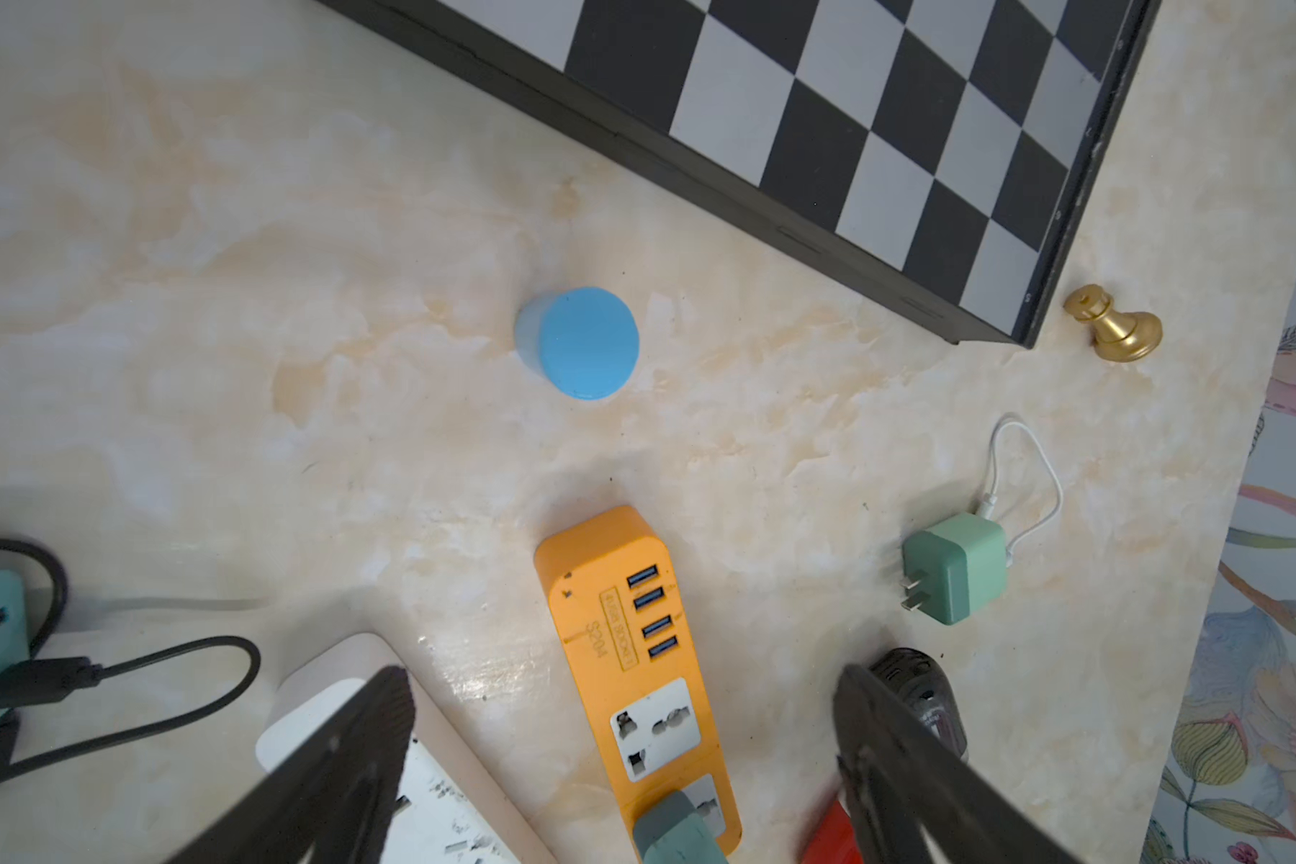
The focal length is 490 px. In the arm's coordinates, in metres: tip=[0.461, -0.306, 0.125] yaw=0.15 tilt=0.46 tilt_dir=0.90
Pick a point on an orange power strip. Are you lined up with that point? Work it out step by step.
Orange power strip: at (605, 568)
Where the gripper would land: (532, 510)
Gap right in the image ≈ 0.021 m
Gap up in the image ≈ -0.013 m
Image right, in the arm's axes = (cos(yaw), sin(yaw)) = (cos(0.15), sin(0.15)) = (0.989, 0.149)
Image up, in the arm's axes = (-sin(yaw), cos(yaw)) = (-0.149, 0.989)
Move = gap right × image right + gap up × image up = 0.021 × (0.989, 0.149) + (-0.013) × (-0.149, 0.989) = (0.023, -0.010) m
Target = tip + move = (0.461, -0.306) + (0.023, -0.010) = (0.484, -0.316) m
Length of the move = √(0.023² + (-0.010)²) = 0.025 m
Lined up (within 0.02 m)? 0.025 ≥ 0.02, so no
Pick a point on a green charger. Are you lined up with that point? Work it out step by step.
Green charger: at (955, 553)
Where the gripper would land: (532, 510)
Gap right in the image ≈ 0.212 m
Gap up in the image ≈ -0.038 m
Image right, in the arm's axes = (cos(yaw), sin(yaw)) = (cos(0.15), sin(0.15)) = (0.989, 0.149)
Image up, in the arm's axes = (-sin(yaw), cos(yaw)) = (-0.149, 0.989)
Move = gap right × image right + gap up × image up = 0.212 × (0.989, 0.149) + (-0.038) × (-0.149, 0.989) = (0.215, -0.006) m
Target = tip + move = (0.461, -0.306) + (0.215, -0.006) = (0.676, -0.312) m
Length of the move = √(0.215² + (-0.006)²) = 0.215 m
Lined up (within 0.02 m)? 0.215 ≥ 0.02, so no
